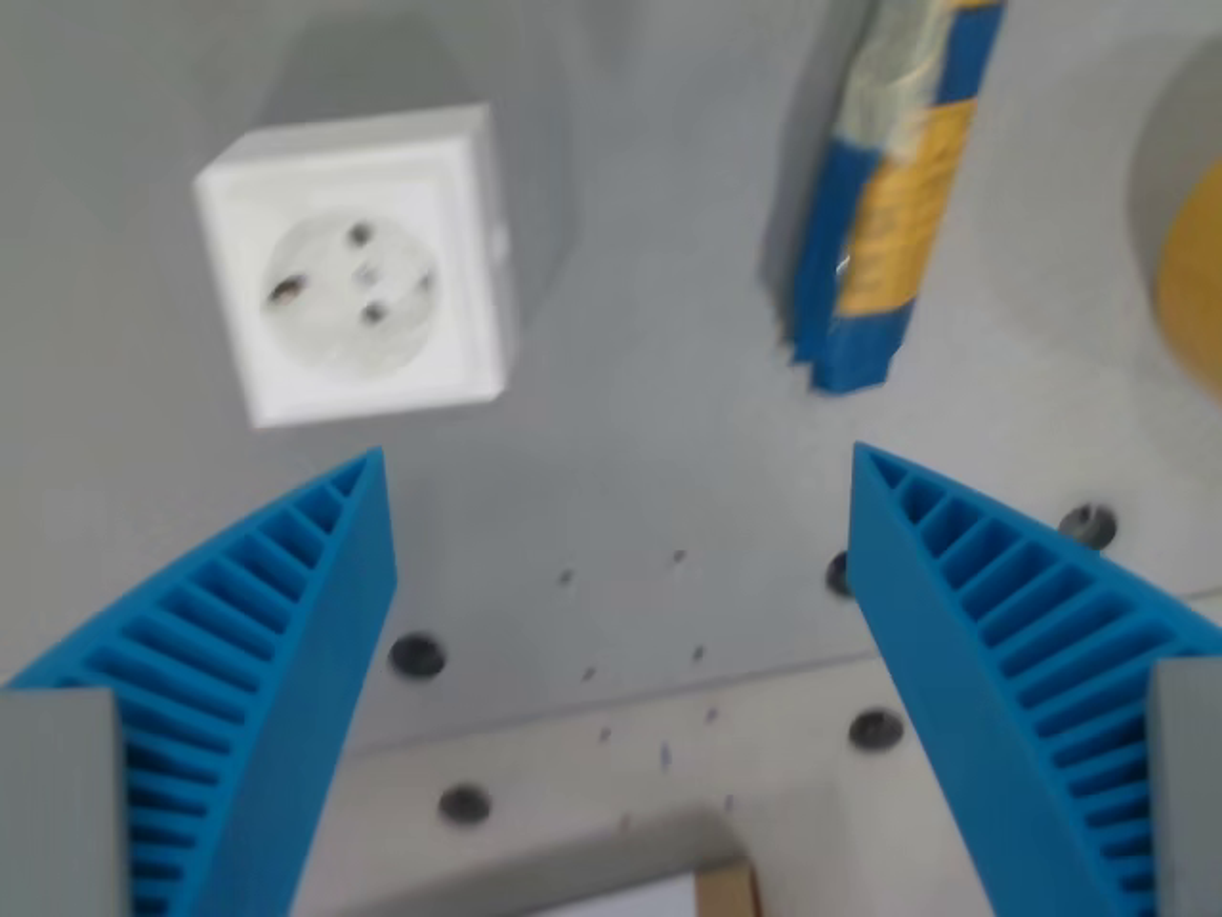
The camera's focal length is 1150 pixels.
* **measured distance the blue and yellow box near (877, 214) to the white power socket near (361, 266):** 126 millimetres
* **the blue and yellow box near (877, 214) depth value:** 279 millimetres
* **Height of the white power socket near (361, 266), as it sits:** 50 millimetres
